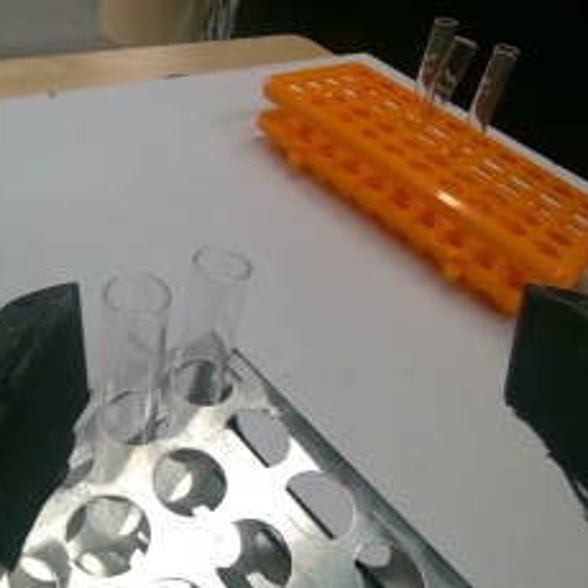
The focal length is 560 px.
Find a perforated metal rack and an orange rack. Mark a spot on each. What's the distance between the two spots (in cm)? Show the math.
Perforated metal rack: pixel (223, 517), depth ≈ 13.3 cm
Orange rack: pixel (512, 231), depth ≈ 33.3 cm
Gap in the image plane ≈ 19.3 cm
Depth gap = 33.3 − 13.3 = 20.0 cm
Straight-line distance = √(gap in the image plane² + depth gap²) = √(19.3² + 20.0²) = 27.8 cm
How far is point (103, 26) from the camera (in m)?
2.191
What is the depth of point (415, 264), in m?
0.361
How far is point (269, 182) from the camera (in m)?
0.391
